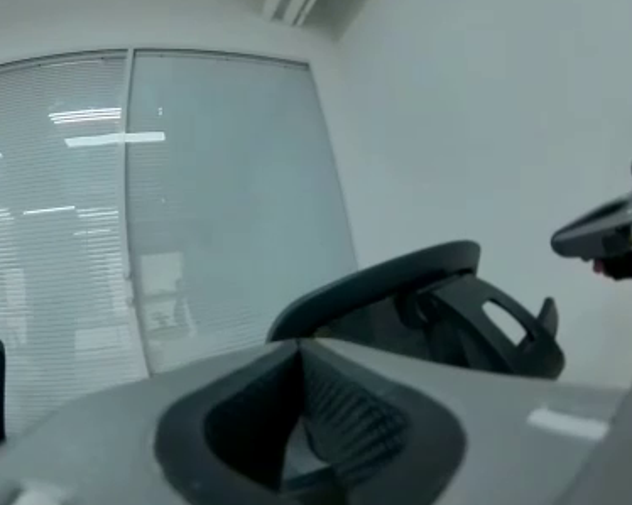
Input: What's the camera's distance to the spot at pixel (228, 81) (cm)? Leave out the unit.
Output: 137.5
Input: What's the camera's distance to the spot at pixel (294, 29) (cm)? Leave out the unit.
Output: 164.7
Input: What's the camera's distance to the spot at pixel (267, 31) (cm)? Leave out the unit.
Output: 153.8
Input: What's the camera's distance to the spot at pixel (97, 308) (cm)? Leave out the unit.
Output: 97.2
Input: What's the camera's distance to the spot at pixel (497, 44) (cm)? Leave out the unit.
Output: 79.2
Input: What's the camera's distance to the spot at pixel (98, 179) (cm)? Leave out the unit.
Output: 99.4
